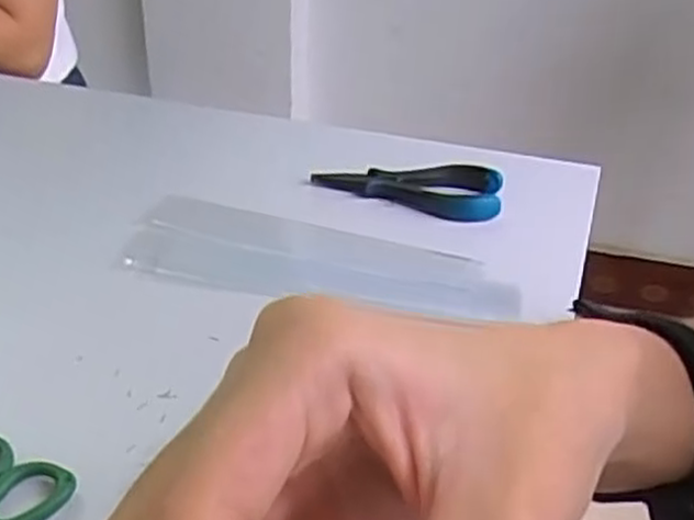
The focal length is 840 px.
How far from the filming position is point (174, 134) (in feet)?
2.248

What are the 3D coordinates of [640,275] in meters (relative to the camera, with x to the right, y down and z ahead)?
(0.619, 0.035, 1.798)

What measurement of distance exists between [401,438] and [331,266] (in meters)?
0.317

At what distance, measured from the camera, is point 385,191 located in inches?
21.55

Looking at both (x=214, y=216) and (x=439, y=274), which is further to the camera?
(x=214, y=216)

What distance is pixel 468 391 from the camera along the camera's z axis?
0.162 meters

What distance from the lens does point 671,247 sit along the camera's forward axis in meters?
1.808

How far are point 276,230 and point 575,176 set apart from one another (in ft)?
0.752

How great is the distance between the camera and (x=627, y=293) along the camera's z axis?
5.906 ft

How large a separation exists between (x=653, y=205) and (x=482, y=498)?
5.576 ft

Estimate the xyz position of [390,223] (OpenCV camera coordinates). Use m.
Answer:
(0.027, -0.023, 0.525)

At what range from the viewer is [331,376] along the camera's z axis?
0.487 ft

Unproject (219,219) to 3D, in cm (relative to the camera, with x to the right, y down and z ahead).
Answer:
(-8.0, -2.5, 51.5)

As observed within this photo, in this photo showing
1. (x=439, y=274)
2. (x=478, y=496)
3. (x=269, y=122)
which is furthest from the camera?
(x=269, y=122)

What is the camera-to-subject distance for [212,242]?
19.48 inches

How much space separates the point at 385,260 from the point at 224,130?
24.6 centimetres

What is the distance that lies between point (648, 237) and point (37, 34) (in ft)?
4.323

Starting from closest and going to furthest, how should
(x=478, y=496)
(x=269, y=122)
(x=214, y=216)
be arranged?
(x=478, y=496)
(x=214, y=216)
(x=269, y=122)

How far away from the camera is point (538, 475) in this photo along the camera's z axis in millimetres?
154

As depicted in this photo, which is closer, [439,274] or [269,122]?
[439,274]

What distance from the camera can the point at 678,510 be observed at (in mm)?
251

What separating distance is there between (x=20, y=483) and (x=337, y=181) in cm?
29.3
